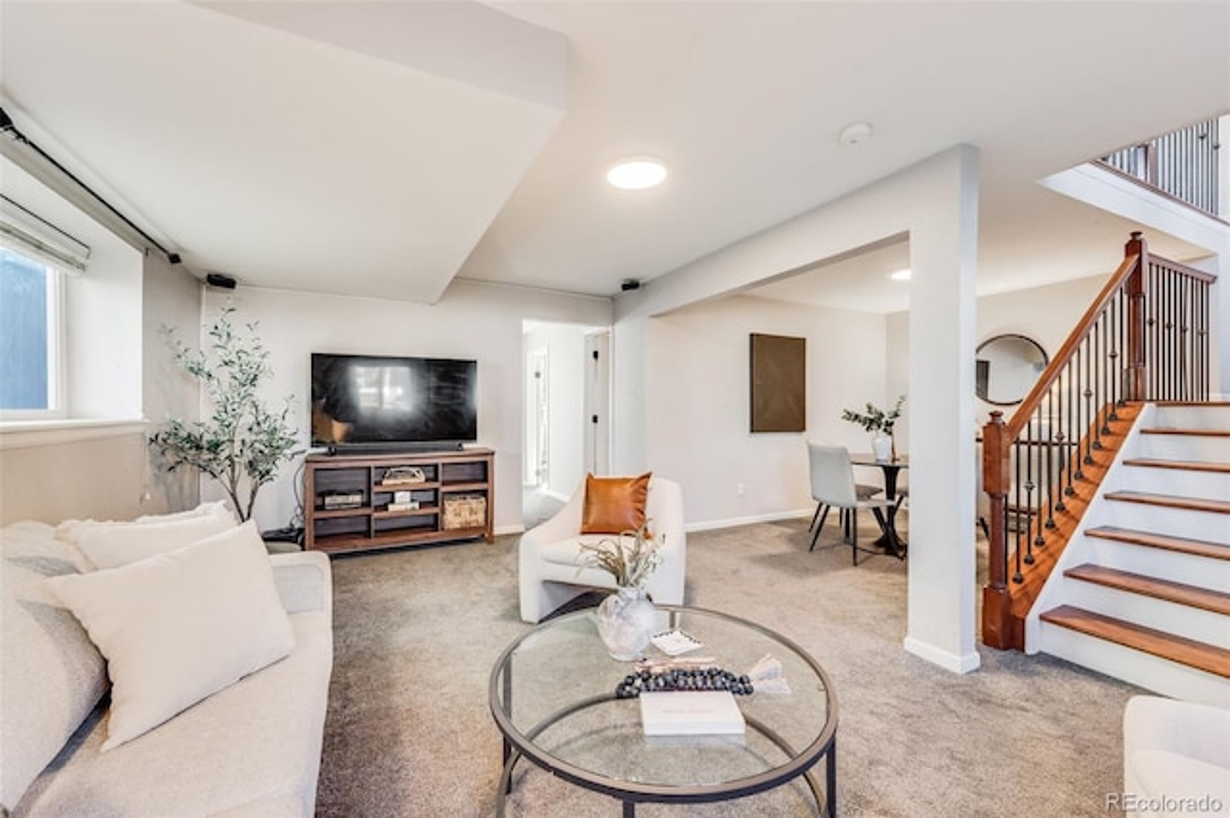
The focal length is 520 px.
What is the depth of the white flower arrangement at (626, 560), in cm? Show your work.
Edges: (587, 561), (663, 538)
True size ≈ 24.5 cm
Apparent size = √((663 − 587)² + (561 − 538)²) = 79 px
Distance from the camera = focal length × true size ÷ apparent size = 520 × 24.5 ÷ 79 = 161.3 cm
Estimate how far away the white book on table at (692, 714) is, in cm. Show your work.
Edges: (639, 714), (742, 712)
True size ≈ 25.5 cm
Apparent size = √((742 − 639)² + (714 − 712)²) = 103 px
Distance from the camera = focal length × true size ÷ apparent size = 520 × 25.5 ÷ 103 = 128.7 cm
